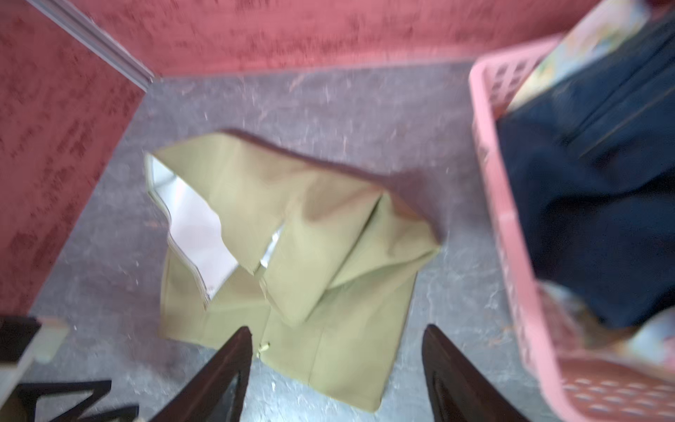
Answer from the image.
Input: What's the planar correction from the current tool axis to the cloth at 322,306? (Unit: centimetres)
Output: left: 1.4 cm; down: 13.2 cm
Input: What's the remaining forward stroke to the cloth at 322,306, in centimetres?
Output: 13.6 cm
